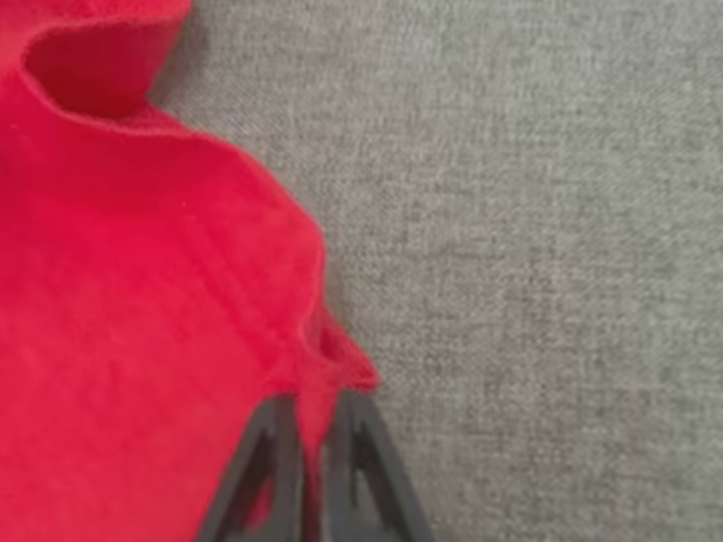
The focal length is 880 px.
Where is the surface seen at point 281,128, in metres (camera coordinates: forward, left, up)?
(0.137, 0.012, 0.021)

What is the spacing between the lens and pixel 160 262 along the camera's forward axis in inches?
5.10

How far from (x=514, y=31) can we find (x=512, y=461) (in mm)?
74

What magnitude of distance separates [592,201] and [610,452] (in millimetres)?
37

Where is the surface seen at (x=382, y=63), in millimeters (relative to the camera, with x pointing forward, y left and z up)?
(143, -4, 32)

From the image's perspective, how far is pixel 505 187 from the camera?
12.6cm

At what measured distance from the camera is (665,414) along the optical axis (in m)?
0.10

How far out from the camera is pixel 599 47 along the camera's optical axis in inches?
5.53

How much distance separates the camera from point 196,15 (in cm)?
15.7

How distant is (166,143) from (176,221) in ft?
0.04

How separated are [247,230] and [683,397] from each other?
62mm

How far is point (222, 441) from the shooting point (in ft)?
0.36

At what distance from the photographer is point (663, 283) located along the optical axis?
114 mm

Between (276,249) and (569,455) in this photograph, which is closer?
(569,455)

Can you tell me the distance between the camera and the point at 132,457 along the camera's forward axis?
11.0 cm

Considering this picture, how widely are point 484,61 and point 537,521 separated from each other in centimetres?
7.5

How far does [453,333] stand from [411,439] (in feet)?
0.05

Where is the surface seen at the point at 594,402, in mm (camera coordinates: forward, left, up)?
(106, -29, -16)

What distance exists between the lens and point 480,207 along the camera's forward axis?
12.4 cm

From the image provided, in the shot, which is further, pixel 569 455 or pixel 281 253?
pixel 281 253
